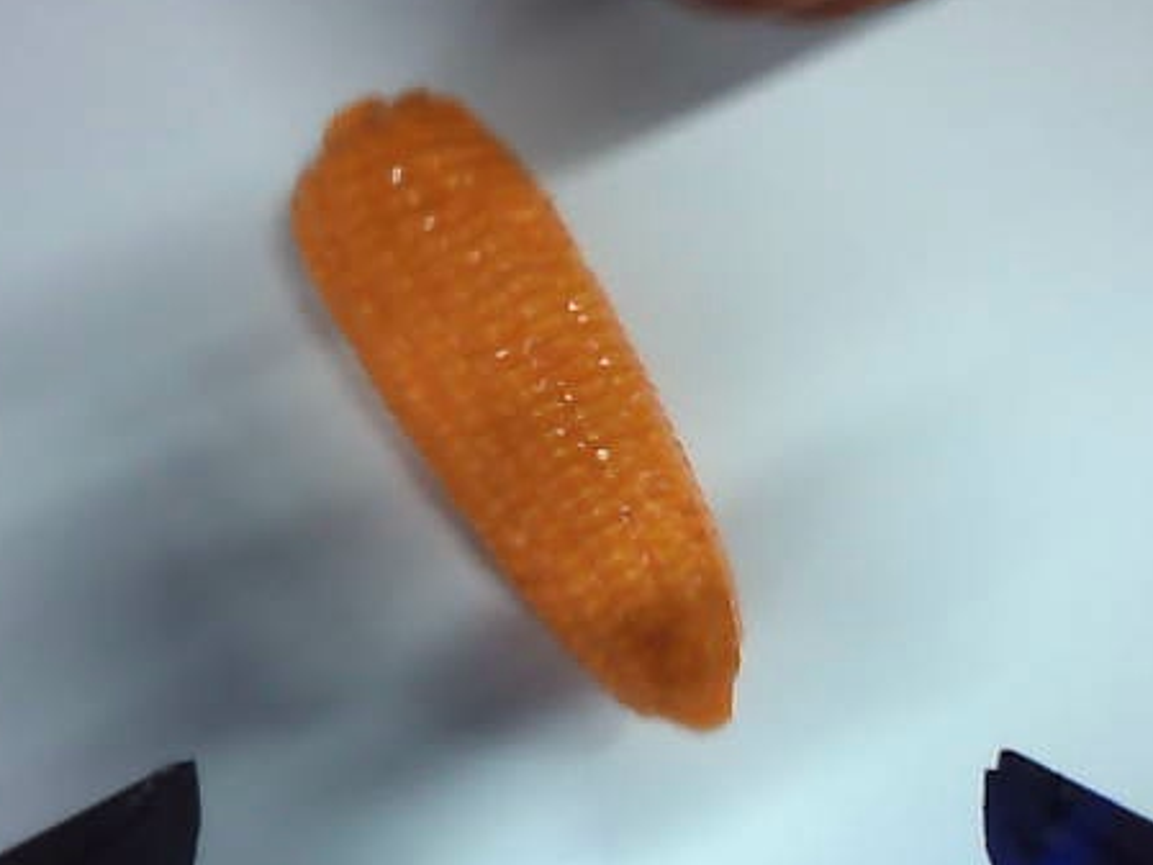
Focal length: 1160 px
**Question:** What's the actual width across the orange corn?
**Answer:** 2 inches

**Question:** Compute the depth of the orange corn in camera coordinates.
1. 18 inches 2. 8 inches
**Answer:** 2

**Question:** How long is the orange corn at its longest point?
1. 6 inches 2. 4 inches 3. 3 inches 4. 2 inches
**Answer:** 1

